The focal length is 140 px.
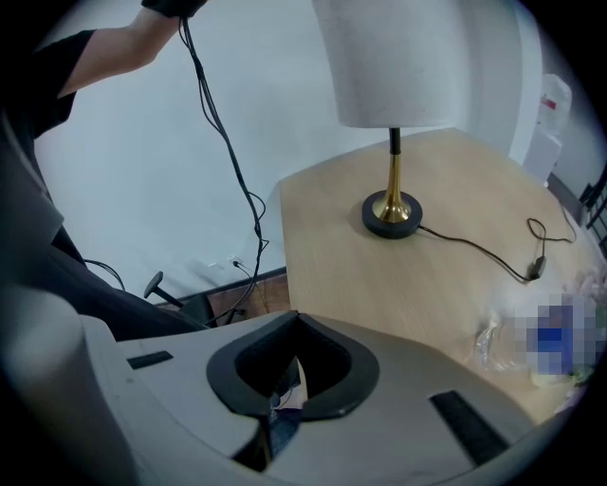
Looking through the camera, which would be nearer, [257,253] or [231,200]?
[231,200]

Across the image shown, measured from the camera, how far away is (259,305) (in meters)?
1.208

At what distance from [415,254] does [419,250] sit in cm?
1.4

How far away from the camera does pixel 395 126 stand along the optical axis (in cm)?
11.0

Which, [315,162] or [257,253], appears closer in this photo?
[315,162]

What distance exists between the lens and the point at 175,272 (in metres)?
1.087

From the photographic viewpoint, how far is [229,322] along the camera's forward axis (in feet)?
3.603

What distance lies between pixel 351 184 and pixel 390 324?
38.1 cm

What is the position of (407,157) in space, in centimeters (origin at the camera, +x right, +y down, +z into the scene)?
(38.5, -29.7, 40.0)

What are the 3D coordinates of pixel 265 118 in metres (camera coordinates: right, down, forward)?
(-0.130, -0.453, 0.430)

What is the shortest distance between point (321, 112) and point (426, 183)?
1.447 ft

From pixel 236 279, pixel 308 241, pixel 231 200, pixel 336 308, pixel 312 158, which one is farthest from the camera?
pixel 236 279

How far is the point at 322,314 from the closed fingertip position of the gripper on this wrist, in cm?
15.5

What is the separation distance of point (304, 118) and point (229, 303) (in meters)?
1.615

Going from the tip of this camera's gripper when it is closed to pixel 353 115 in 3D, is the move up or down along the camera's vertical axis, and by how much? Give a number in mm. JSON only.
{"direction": "up", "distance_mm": 195}

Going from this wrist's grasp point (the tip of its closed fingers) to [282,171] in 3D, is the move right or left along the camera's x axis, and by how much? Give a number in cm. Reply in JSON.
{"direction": "left", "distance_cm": 7.3}

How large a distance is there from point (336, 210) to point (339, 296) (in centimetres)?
22.4

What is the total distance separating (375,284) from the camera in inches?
9.06

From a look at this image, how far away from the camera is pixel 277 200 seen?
711 millimetres

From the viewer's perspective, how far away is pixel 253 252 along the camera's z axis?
100.5 centimetres

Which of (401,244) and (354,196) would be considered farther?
(354,196)

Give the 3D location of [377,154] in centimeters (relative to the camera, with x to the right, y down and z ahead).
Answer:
(30.0, -33.4, 47.1)

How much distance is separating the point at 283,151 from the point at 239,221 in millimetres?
456

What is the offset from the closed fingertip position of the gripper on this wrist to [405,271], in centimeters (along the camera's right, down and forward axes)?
(19.7, 0.3, 11.4)

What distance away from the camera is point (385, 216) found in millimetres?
268

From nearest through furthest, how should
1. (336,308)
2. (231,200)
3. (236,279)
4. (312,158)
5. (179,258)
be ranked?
(336,308) < (312,158) < (231,200) < (179,258) < (236,279)

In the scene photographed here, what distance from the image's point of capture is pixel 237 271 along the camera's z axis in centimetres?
115.2
